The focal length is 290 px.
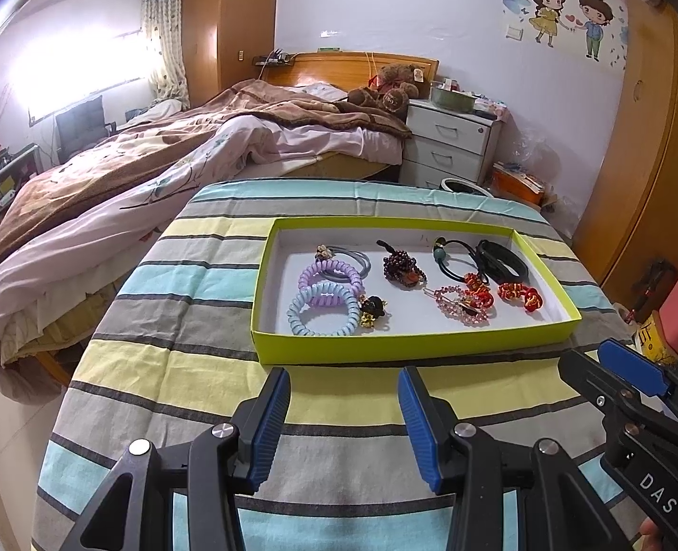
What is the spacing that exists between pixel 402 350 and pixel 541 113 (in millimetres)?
1693

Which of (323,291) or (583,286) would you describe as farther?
(583,286)

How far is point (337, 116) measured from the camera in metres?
1.13

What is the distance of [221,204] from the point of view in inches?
14.98

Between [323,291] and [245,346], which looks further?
[323,291]

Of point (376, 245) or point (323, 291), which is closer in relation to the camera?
point (323, 291)

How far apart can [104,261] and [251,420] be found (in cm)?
61.8

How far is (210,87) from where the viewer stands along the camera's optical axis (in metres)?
1.88

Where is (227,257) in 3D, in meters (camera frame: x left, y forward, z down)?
(0.116, 0.287, -0.019)

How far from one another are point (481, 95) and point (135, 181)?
167.7 cm

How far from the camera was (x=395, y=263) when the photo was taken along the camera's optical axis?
256 mm

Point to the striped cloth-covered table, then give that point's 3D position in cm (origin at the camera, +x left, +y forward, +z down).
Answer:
(198, 394), at (9.7, 17.1, 7.9)

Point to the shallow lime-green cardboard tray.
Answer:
(412, 346)

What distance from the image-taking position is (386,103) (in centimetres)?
120.2

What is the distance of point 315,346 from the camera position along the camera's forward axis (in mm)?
182

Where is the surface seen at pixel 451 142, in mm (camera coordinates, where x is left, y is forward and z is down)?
(-497, 1147, -608)

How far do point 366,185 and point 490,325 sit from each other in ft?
0.94

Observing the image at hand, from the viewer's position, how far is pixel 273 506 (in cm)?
12.2

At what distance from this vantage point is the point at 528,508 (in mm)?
43
